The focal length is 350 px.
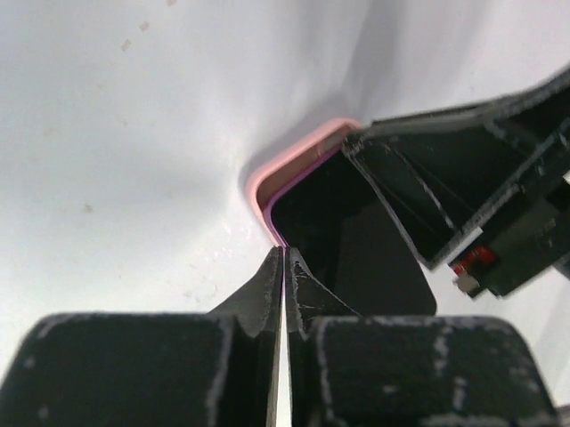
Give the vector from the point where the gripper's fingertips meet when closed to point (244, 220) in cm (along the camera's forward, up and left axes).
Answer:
(4.1, 1.4, 2.1)

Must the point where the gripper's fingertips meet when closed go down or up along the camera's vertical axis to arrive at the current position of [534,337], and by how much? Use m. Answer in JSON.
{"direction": "down", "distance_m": 0.119}

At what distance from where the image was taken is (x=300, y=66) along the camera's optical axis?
0.579ft

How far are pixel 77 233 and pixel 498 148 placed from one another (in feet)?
0.577

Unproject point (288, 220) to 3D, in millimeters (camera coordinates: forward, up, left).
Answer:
(190, -3, -1)

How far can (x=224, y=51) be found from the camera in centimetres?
15.9

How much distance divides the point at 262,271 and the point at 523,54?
0.243 m

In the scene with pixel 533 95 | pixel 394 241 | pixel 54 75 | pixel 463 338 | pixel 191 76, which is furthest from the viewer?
pixel 394 241

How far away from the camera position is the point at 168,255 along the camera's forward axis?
0.179m

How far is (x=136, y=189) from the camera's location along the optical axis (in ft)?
0.533

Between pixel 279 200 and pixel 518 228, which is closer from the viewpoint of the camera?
pixel 518 228

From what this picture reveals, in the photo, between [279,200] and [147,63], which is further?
[279,200]

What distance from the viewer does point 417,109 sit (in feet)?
0.712

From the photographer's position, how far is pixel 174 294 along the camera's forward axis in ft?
0.610

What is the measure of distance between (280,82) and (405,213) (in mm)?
89

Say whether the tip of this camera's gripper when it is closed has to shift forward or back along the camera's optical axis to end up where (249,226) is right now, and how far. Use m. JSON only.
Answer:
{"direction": "forward", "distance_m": 0.044}

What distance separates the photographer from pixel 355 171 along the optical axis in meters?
0.200

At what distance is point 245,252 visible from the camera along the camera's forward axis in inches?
7.74

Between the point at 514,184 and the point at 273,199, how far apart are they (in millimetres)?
109

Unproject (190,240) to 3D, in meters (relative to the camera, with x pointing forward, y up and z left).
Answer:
(0.181, -0.014, 0.051)

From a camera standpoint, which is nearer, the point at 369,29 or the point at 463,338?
the point at 463,338

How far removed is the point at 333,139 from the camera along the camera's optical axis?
0.646 ft

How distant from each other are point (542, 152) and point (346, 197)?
106mm

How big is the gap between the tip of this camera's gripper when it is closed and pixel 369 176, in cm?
6.1

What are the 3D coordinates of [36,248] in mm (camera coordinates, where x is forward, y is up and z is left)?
(152, -15, 110)

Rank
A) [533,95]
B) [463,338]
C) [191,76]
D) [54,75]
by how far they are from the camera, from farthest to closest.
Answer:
[191,76] > [54,75] > [533,95] > [463,338]
